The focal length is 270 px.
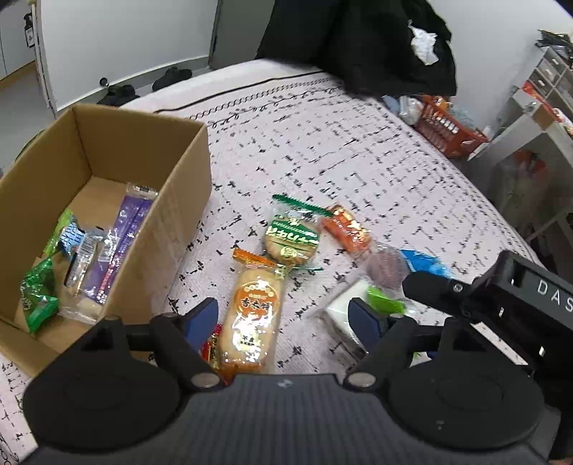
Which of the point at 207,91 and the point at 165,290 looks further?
the point at 207,91

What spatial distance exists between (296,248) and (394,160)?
0.24 metres

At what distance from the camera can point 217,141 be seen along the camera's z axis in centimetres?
30.3

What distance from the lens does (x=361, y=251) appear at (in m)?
0.24

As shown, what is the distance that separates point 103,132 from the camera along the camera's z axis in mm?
193

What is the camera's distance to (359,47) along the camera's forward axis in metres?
0.38

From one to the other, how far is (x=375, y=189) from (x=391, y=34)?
36.7 centimetres

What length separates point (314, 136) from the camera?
34.5cm

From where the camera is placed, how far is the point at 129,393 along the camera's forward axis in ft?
0.16

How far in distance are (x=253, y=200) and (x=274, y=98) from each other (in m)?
0.21

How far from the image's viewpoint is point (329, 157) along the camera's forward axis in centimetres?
32.8

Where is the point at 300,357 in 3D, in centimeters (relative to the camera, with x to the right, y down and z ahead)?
(1.3, 9.3, 19.5)

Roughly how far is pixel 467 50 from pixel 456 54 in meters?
0.05

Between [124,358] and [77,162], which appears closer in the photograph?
[124,358]

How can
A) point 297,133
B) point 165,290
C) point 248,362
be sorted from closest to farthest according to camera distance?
point 248,362 → point 165,290 → point 297,133

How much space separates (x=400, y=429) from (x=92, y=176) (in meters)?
0.33

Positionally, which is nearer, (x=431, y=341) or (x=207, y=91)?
(x=431, y=341)

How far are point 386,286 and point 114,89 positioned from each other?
4.286 feet

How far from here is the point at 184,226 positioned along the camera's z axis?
0.19 meters

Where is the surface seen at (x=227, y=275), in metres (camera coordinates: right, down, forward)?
(-0.047, 0.032, 0.223)

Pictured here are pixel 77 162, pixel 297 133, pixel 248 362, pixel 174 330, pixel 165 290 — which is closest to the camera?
pixel 174 330

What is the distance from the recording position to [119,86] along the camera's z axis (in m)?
0.91

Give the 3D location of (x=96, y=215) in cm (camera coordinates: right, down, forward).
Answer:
(-18.5, -2.3, 21.5)
